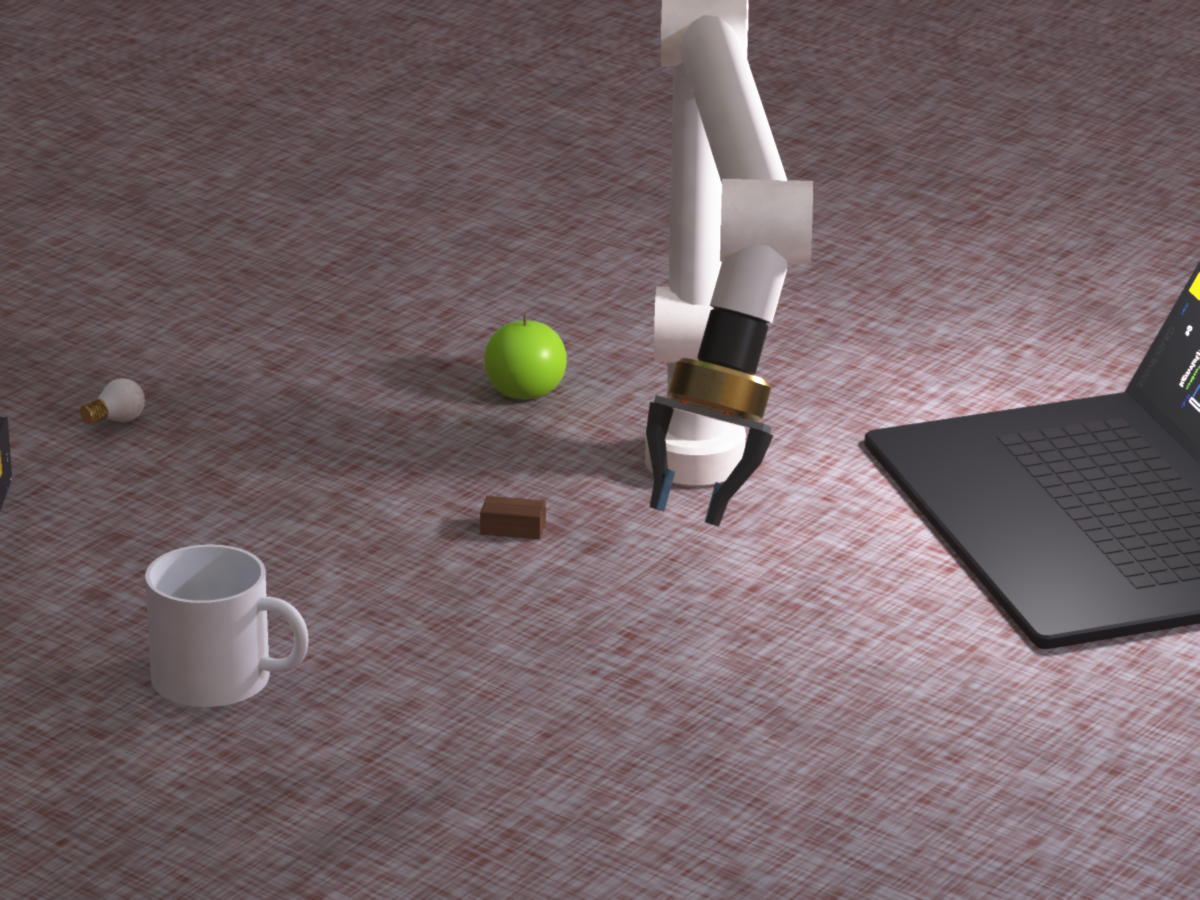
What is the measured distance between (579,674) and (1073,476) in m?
0.488

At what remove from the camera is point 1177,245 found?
358.0 centimetres

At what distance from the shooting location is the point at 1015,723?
284.0 centimetres

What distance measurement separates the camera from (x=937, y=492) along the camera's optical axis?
3.128 metres

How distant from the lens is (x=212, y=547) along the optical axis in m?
2.890

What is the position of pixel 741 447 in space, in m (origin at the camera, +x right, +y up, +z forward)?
(0.113, 0.002, 3.166)

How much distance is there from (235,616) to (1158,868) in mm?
676

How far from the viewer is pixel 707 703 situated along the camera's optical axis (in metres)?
2.863

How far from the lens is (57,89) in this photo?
389.8 centimetres

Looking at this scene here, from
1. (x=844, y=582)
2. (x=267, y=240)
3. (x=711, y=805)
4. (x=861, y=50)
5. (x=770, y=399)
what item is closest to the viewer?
(x=711, y=805)

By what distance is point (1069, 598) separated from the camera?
2.978m

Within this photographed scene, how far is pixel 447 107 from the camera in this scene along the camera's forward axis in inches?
152.02

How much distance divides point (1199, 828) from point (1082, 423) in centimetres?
59.0

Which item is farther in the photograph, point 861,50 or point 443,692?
point 861,50

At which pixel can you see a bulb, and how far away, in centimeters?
(115, 403), 323.3 centimeters

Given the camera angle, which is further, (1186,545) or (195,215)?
(195,215)

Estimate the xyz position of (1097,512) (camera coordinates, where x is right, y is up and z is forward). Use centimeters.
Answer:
(38.9, -4.9, 309.8)

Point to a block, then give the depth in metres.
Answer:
(513, 517), 3.076 metres

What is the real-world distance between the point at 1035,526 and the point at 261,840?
715mm
